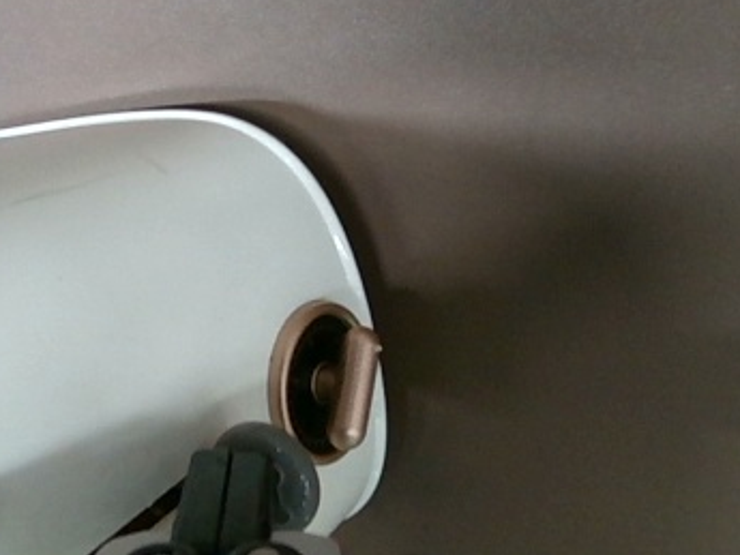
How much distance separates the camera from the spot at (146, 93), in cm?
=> 25.4cm
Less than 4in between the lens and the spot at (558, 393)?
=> no
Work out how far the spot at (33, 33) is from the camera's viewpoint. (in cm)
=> 27.1cm
